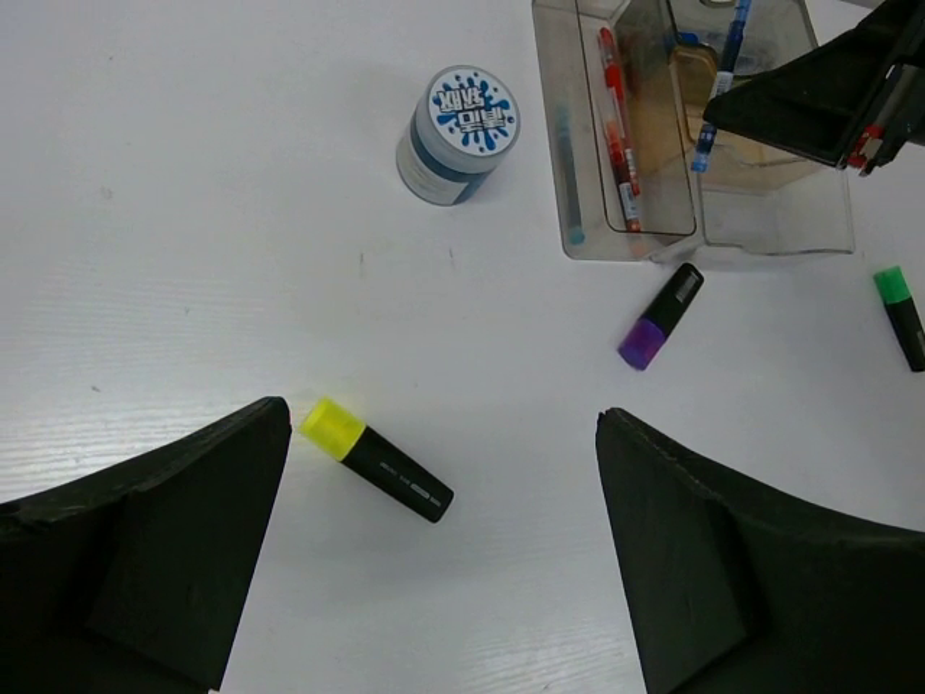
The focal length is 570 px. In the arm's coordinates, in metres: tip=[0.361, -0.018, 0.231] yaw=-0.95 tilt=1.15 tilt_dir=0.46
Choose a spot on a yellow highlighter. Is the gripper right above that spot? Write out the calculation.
Yellow highlighter: at (373, 460)
Where the gripper would land: (332, 455)
Offset right in the image ≈ 0.024 m
Offset up in the image ≈ -0.002 m
Image right, in the arm's axes = (cos(yaw), sin(yaw)) = (cos(-0.95), sin(-0.95)) = (0.582, -0.813)
Image up, in the arm's axes = (-sin(yaw), cos(yaw)) = (0.813, 0.582)
Move = offset right · image right + offset up · image up = 0.024 · (0.582, -0.813) + (-0.002) · (0.813, 0.582) = (0.012, -0.021) m
Goal = tip + move = (0.361, -0.018) + (0.012, -0.021) = (0.373, -0.039) m
Distance to move = √(0.012² + (-0.021)²) = 0.024 m
Lined up (within 0.02 m)? 0.024 ≥ 0.02, so no
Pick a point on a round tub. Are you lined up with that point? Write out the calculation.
Round tub: at (460, 133)
Where the gripper would land: (332, 455)
Offset right in the image ≈ 0.056 m
Offset up in the image ≈ 0.190 m
Image right, in the arm's axes = (cos(yaw), sin(yaw)) = (cos(-0.95), sin(-0.95)) = (0.582, -0.813)
Image up, in the arm's axes = (-sin(yaw), cos(yaw)) = (0.813, 0.582)
Move = offset right · image right + offset up · image up = 0.056 · (0.582, -0.813) + 0.190 · (0.813, 0.582) = (0.187, 0.065) m
Goal = tip + move = (0.361, -0.018) + (0.187, 0.065) = (0.548, 0.047) m
Distance to move = √(0.187² + 0.065²) = 0.198 m
Lined up (within 0.02 m)? 0.198 ≥ 0.02, so no
